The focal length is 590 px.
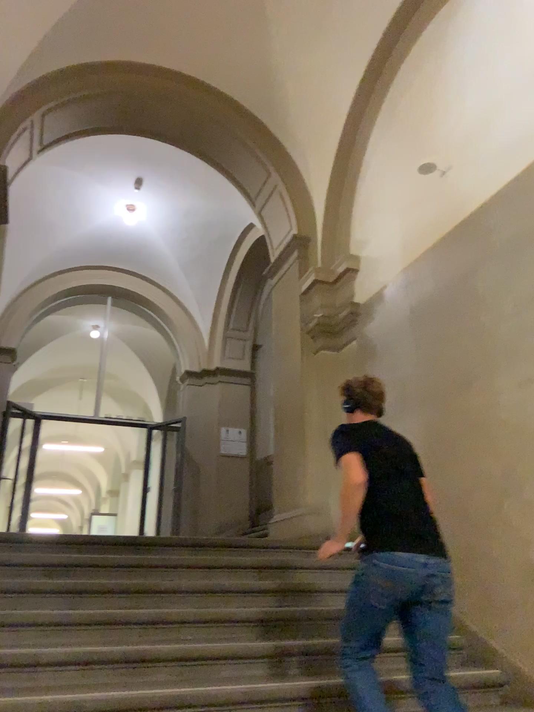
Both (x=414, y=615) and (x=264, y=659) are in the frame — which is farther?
(x=264, y=659)

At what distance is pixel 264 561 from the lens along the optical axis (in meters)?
4.21

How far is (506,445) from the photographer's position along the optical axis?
3340 millimetres

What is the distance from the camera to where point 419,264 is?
4.57 meters

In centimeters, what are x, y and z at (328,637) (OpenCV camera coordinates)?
(34, 158, 332)

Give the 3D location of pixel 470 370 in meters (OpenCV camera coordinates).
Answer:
(1.29, 0.10, 3.79)

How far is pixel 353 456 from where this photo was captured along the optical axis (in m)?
2.38

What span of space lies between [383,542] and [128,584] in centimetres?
194

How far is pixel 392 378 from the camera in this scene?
472 centimetres

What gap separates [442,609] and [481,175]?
2878 millimetres

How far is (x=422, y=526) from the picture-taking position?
237 cm

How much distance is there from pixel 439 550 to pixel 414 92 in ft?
13.0

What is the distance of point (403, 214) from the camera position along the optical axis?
485 cm

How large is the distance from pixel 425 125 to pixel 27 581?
14.1ft

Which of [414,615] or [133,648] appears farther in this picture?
[133,648]

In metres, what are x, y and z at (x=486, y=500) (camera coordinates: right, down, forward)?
(1.29, 0.87, 3.50)

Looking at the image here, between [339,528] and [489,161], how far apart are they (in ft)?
9.21

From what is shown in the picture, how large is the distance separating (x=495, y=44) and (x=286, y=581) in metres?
3.89

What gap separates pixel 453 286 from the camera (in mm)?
4102

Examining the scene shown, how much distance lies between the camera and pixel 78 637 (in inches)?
117
